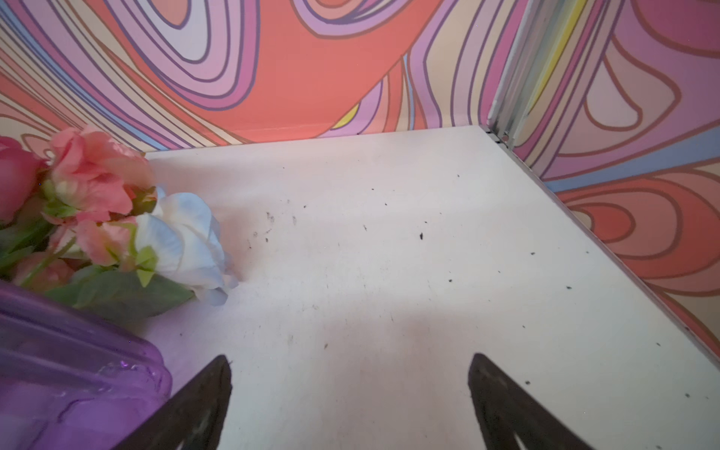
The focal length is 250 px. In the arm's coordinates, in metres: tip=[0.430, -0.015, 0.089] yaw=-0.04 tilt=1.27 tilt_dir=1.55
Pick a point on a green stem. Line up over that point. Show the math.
Green stem: at (53, 257)
Where the gripper would land: (348, 417)
Offset right in the image ≈ -0.204 m
Offset up in the image ≈ 0.080 m
Image right, in the arm's axes = (cos(yaw), sin(yaw)) = (cos(-0.04), sin(-0.04)) = (0.999, -0.040)
Image up, in the arm's axes = (-sin(yaw), cos(yaw)) = (0.040, 0.999)
Move = offset right × image right + offset up × image up = -0.204 × (0.999, -0.040) + 0.080 × (0.040, 0.999) = (-0.201, 0.088) m
Target = tip + move = (0.430, -0.015) + (-0.201, 0.088) = (0.229, 0.073) m
Length of the move = √((-0.201)² + 0.088²) = 0.219 m
Lined up before moving (within 0.02 m)? 0.219 ≥ 0.02, so no
